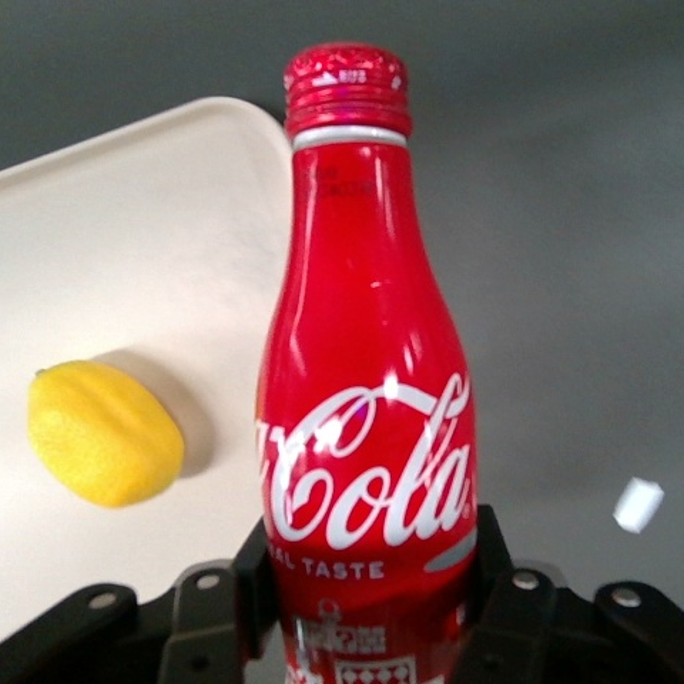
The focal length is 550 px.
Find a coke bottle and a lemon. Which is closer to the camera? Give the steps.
Coke bottle: at (364, 413), depth ≈ 10.6 cm
Lemon: at (103, 432), depth ≈ 24.9 cm
Depths: 10.6 < 24.9
Answer: coke bottle
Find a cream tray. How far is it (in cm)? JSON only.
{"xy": [160, 242], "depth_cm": 27.8}
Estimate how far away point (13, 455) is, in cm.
30.0
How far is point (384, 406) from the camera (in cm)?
10.6
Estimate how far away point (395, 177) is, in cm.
11.6
